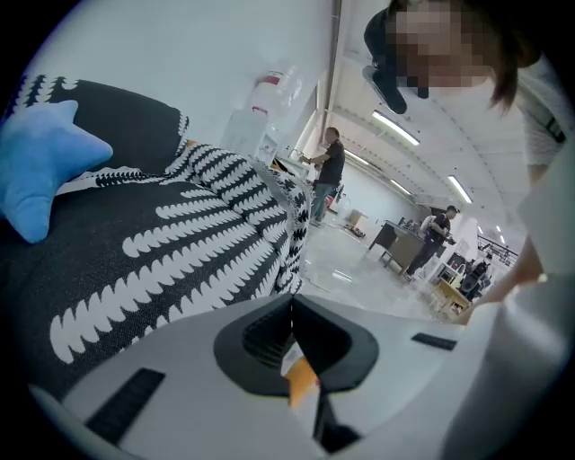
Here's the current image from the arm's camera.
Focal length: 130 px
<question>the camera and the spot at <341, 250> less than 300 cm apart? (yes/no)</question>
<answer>Yes</answer>
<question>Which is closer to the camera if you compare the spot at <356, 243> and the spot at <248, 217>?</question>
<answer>spot at <248, 217></answer>
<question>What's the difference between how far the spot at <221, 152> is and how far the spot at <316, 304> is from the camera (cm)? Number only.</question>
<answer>34.6</answer>
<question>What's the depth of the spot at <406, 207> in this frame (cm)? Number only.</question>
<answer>428.2</answer>
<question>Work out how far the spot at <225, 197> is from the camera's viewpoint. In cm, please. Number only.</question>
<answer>38.9</answer>
